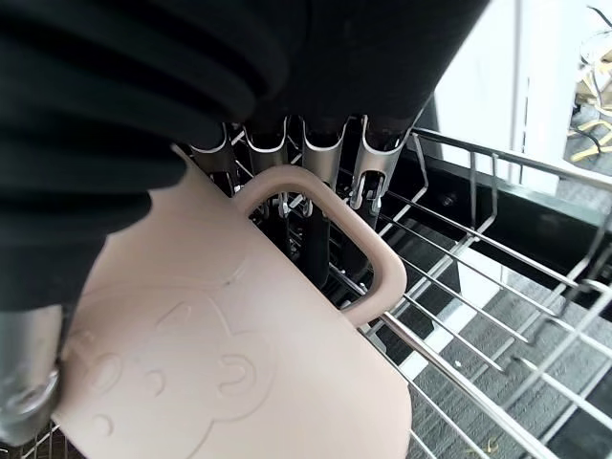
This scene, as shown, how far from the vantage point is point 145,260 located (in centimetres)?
8.0

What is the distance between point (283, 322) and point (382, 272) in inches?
1.72

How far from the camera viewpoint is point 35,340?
6.4cm

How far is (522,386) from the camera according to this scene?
0.584 feet

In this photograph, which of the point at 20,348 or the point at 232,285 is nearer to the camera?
the point at 20,348

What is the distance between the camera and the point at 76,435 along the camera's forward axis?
0.08 meters

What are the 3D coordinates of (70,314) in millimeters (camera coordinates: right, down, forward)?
(-50, 15, 68)

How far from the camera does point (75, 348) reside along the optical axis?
80 mm

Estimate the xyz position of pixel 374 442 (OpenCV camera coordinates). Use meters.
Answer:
(0.024, 0.055, 0.084)

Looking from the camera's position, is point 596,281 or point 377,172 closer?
point 377,172

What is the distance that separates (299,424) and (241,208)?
64 millimetres

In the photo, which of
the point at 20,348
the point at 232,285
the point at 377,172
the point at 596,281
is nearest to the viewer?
the point at 20,348

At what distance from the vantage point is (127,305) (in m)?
0.08

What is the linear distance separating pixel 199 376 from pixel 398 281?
0.239 ft

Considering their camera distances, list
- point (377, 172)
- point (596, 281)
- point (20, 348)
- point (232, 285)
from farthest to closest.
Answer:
point (596, 281)
point (377, 172)
point (232, 285)
point (20, 348)

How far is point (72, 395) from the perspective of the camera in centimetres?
8.1

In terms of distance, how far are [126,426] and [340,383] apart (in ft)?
0.19

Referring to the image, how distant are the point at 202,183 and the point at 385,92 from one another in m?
0.06

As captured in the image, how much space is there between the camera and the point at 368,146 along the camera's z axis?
10.1 centimetres

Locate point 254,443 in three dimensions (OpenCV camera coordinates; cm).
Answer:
(-0.9, 5.3, 8.1)

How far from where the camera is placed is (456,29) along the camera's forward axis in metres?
0.06

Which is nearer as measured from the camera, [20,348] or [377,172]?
[20,348]

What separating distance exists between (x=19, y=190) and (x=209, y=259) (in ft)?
0.15
